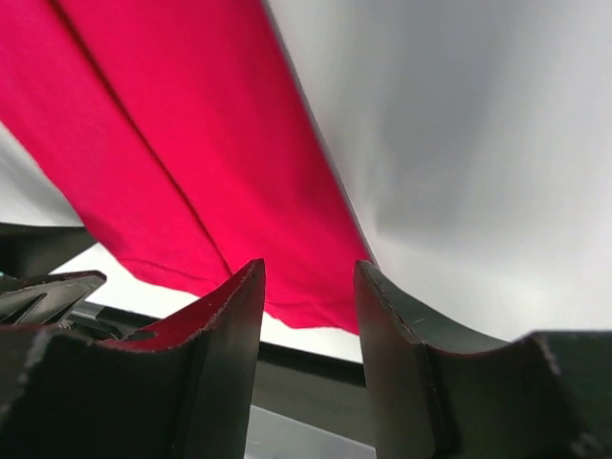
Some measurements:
Operator: How far away does point column 468, row 120 sit from the point where this was shot?
Robot: 12.8 centimeters
Operator: What distance separates point column 464, row 48 from the camera?
Robot: 11.4 centimeters
Operator: Depth estimate for point column 459, row 160, please.
Robot: 13.9 centimeters
Operator: I want the one farther from the camera, point column 269, row 331 or point column 234, row 135.
Robot: point column 269, row 331
Operator: Check whether the distance from the camera to point column 186, row 43 is below 9 centimeters. Answer yes or no.
Robot: no
Operator: Is the gap between the camera and point column 218, row 249 smaller than 51 centimeters? Answer yes or no.
Robot: yes
Operator: Now find how far point column 218, row 249 is from point column 269, row 331.
Robot: 10.0 centimeters
